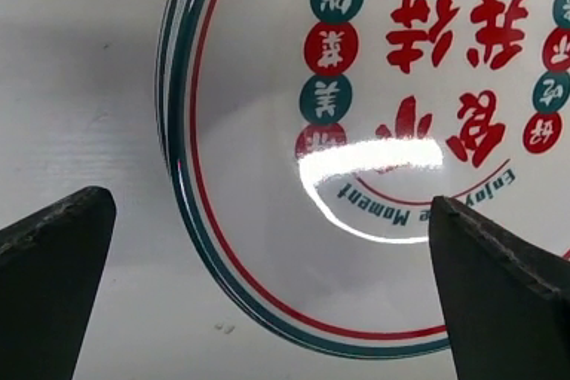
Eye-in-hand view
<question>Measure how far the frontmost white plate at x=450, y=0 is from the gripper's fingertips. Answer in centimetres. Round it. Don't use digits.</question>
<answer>Nine centimetres</answer>
